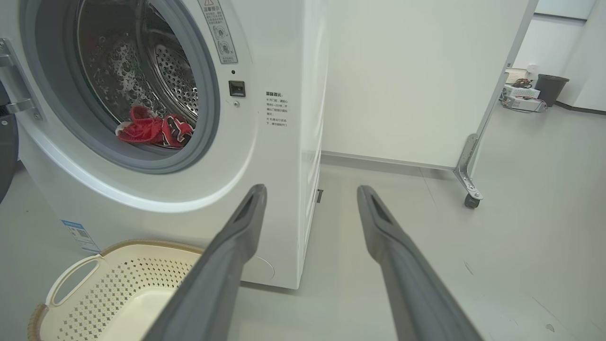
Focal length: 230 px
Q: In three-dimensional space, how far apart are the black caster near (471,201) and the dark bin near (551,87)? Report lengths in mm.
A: 2328
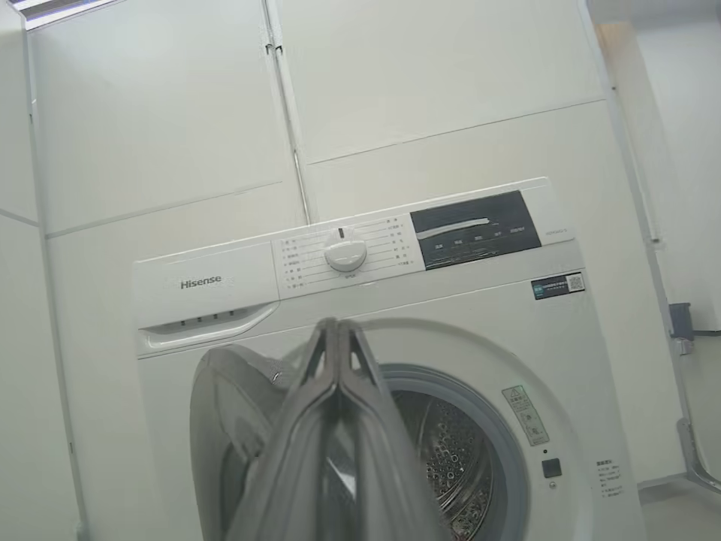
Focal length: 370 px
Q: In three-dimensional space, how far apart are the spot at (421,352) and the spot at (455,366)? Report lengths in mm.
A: 44
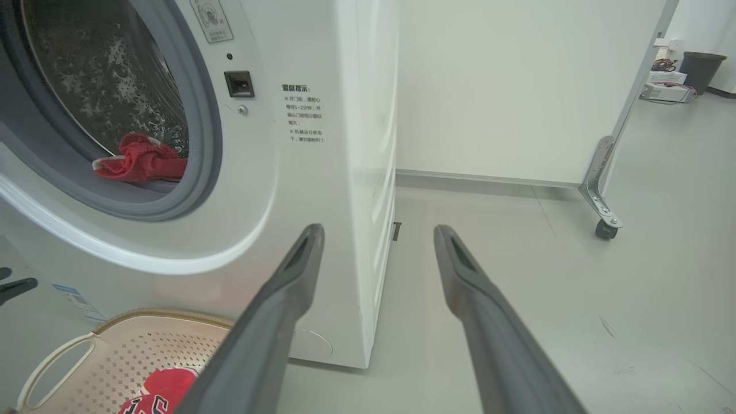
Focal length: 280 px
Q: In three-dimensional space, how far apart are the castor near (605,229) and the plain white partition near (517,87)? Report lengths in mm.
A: 437
